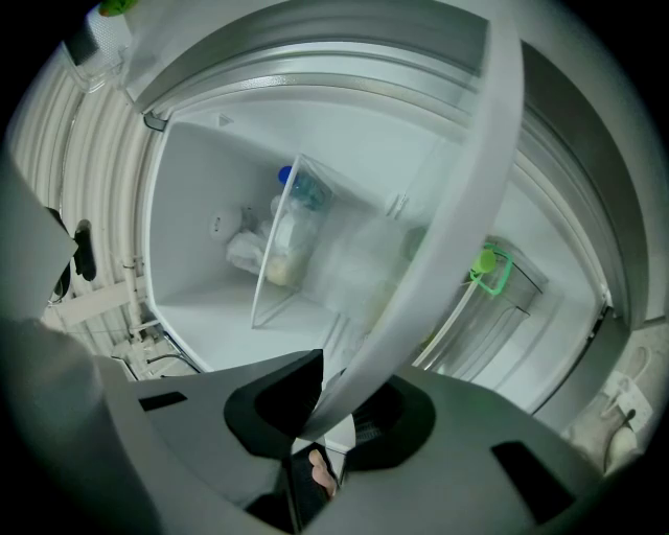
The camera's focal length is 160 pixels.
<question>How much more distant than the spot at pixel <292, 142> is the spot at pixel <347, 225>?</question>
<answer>33.3 centimetres.</answer>
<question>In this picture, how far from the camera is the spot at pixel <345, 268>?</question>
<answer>55.8 centimetres.</answer>
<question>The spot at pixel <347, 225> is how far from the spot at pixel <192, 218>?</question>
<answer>44.2 centimetres.</answer>
